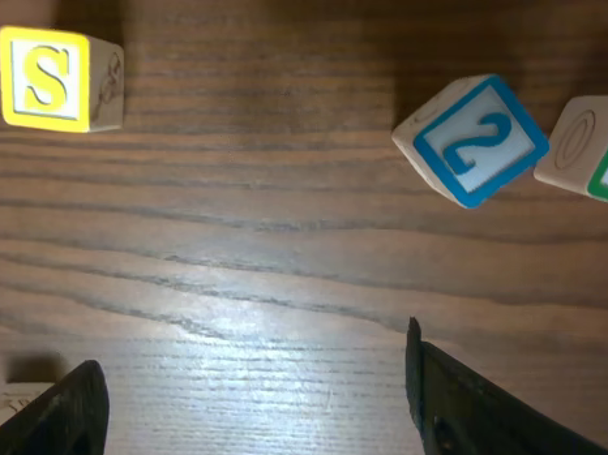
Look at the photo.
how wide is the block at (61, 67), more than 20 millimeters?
yep
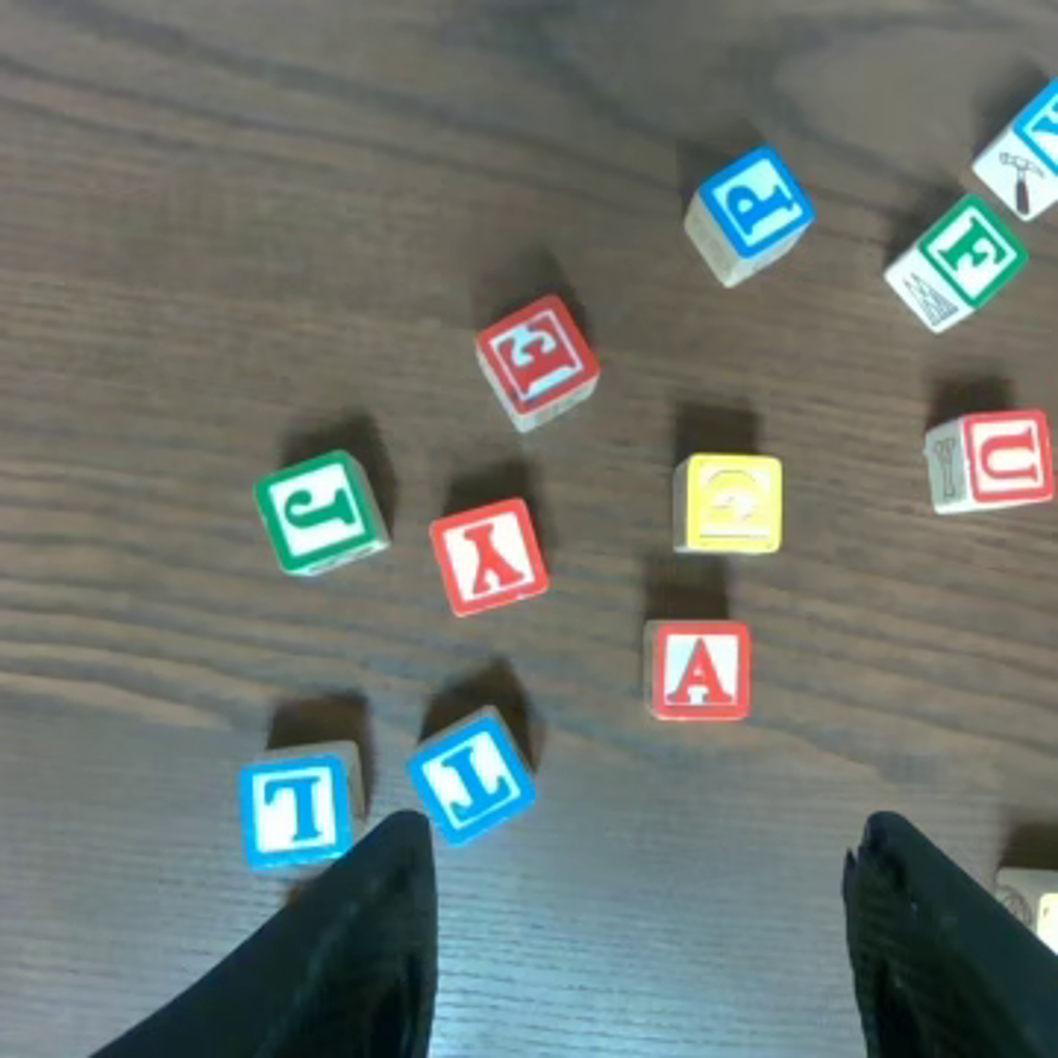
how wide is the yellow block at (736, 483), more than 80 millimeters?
nope
